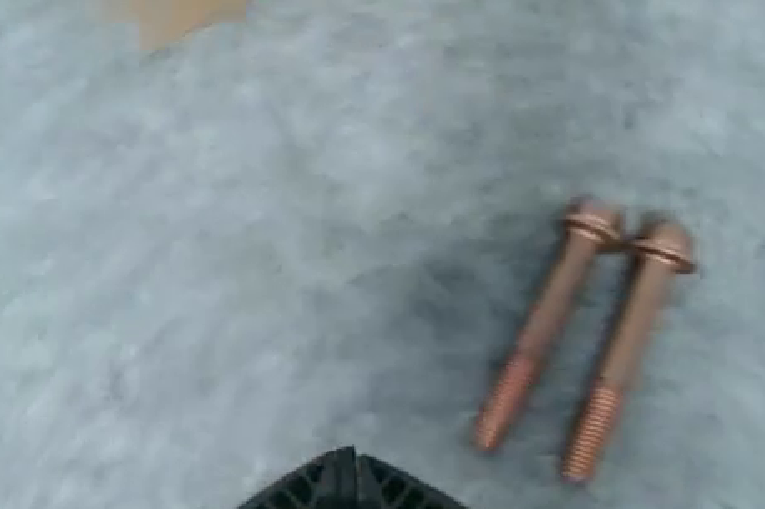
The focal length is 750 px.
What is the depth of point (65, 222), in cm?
22.2
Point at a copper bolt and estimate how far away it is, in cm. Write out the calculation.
Pixel: (663, 244)
Endpoints: (596, 470), (672, 223)
Size in pixels = sqrt((672 - 596)^2 + (470 - 223)^2) = 258 px
Physical size ≈ 7.1 cm
Depth = focal length * physical size / size in pixels = 750 * 7.1 / 258 = 20.6 cm
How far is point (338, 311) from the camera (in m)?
0.217
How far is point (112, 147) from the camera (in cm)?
22.6
